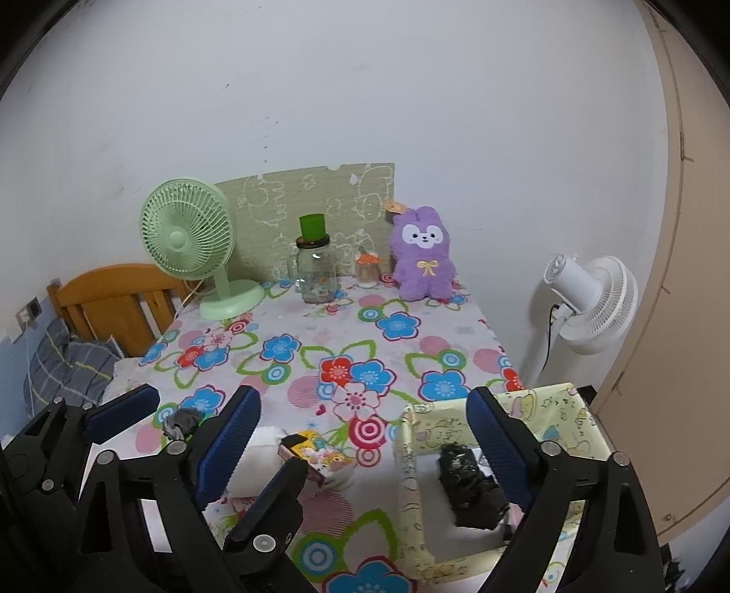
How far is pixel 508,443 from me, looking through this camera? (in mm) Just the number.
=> 75
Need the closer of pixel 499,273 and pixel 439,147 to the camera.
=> pixel 439,147
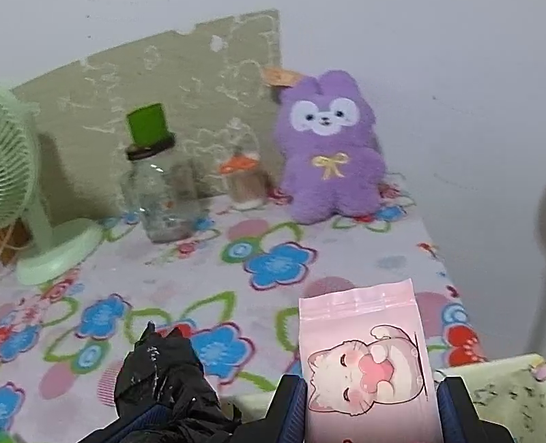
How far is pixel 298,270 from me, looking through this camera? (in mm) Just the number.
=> 461
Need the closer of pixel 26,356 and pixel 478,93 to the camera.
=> pixel 26,356
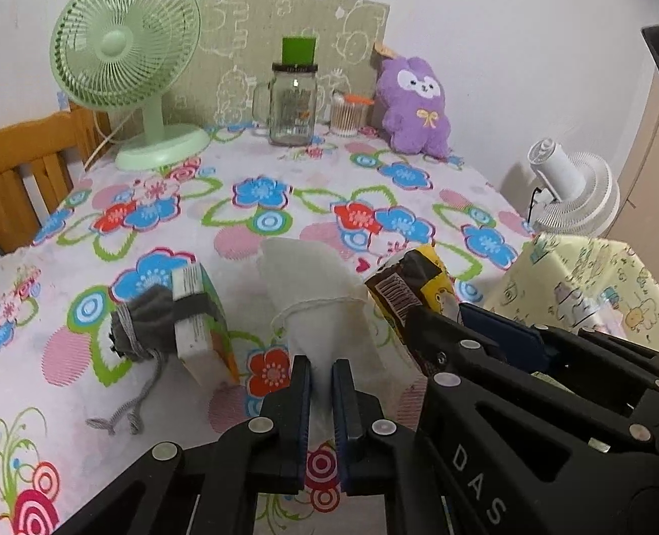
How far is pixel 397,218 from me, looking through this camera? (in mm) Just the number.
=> 356
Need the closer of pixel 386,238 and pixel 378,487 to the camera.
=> pixel 378,487
